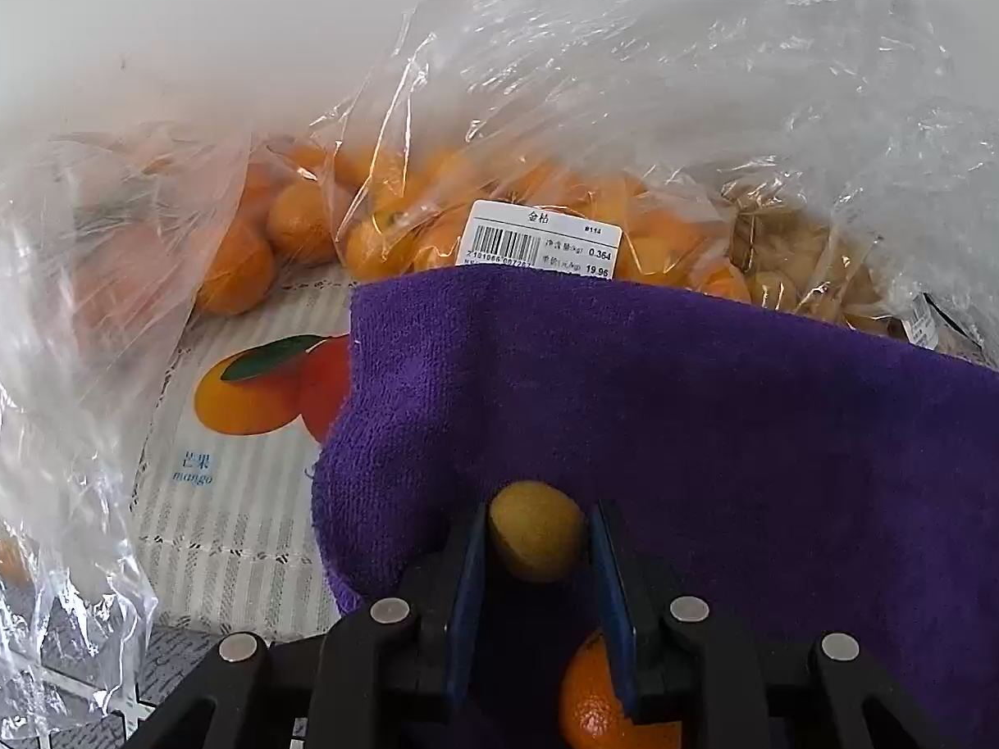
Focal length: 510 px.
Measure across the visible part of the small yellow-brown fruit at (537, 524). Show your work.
Real size ≈ 2.4 cm
Endpoints: (537, 482), (537, 582)
Size in the image = 582 - 482 = 100 px
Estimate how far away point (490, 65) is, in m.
0.170
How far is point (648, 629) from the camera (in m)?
0.072
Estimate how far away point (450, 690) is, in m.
0.063
